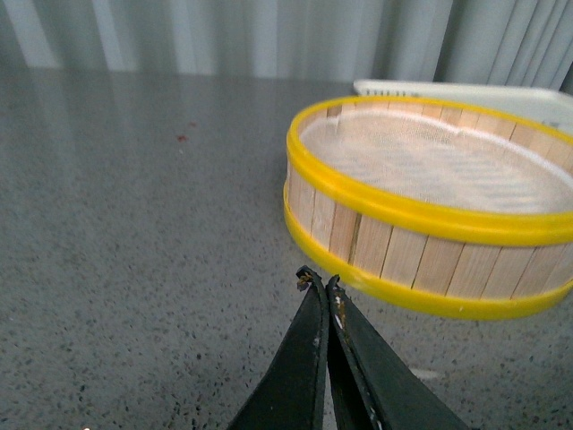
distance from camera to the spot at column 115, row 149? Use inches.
The spot at column 115, row 149 sits about 15 in away.

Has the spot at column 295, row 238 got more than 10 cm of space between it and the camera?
yes

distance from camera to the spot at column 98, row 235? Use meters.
It's about 0.25 m away.

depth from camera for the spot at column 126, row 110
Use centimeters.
Estimated at 49 cm.

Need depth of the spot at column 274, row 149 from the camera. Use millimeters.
Maybe 396 mm.

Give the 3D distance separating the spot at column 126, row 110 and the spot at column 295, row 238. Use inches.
Roughly 14 in in a straight line.

